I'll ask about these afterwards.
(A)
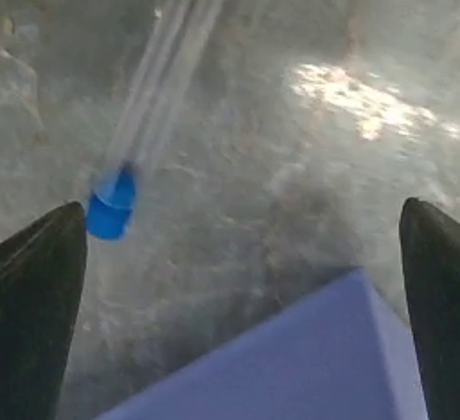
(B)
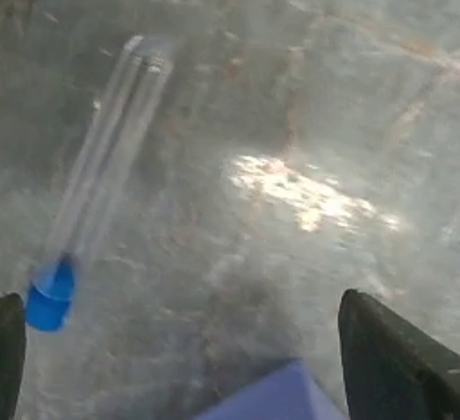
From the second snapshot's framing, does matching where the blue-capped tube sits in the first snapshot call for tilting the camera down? Yes.
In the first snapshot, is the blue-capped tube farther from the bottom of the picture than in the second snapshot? Yes.
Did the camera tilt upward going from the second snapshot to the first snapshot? No.
